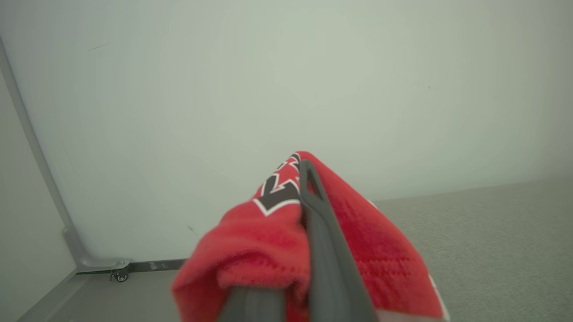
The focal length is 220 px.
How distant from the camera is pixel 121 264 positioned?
88.3 cm

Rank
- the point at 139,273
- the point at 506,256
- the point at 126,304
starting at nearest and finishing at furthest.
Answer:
the point at 506,256 → the point at 126,304 → the point at 139,273

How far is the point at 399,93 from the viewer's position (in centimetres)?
66.5

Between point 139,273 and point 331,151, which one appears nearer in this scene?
point 331,151

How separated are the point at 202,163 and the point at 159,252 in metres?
0.447

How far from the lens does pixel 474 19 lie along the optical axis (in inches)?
22.74

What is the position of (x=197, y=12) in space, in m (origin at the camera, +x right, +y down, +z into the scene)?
(-0.259, -0.462, 0.614)

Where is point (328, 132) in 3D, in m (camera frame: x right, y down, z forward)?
(0.126, -0.147, 0.720)

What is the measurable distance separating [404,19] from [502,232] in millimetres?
568

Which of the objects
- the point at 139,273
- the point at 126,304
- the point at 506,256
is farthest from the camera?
the point at 139,273

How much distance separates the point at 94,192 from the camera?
82.1 cm

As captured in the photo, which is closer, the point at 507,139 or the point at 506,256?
the point at 506,256

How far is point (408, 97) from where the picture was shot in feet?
2.190

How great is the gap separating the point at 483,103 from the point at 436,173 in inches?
9.61

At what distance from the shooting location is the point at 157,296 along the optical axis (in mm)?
804

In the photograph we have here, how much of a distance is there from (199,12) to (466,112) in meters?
0.837

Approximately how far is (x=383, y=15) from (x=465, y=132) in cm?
43.4

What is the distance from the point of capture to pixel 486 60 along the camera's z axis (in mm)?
614

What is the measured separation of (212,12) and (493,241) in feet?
2.732

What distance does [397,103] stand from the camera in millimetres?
675

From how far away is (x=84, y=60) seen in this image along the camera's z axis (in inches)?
26.32

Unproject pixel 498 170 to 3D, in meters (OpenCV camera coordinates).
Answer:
(0.710, -0.023, 0.745)

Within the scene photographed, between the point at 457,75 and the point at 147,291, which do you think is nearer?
the point at 457,75
